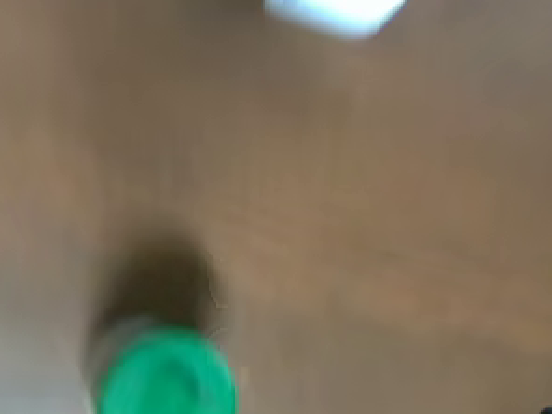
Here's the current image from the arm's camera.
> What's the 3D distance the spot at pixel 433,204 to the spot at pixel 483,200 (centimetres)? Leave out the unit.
4.4
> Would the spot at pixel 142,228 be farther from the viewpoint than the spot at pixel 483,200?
No
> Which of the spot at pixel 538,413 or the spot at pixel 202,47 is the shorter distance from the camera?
spot at pixel 202,47
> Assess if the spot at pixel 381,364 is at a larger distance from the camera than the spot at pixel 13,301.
Yes
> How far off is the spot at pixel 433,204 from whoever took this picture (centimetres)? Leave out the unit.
43.9
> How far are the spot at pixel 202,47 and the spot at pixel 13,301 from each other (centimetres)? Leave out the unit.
19.0
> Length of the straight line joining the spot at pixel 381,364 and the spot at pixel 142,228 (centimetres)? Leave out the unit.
18.4
